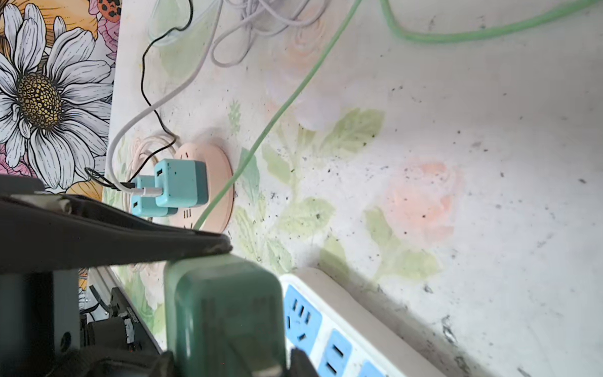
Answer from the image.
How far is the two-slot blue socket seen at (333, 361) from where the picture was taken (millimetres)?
227
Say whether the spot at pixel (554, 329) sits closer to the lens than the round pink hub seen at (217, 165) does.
Yes
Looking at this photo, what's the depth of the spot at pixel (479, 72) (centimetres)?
20.2
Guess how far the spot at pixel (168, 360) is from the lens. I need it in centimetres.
8.4
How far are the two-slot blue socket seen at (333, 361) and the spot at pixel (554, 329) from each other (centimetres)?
11.1
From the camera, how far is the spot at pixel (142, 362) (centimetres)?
13.4
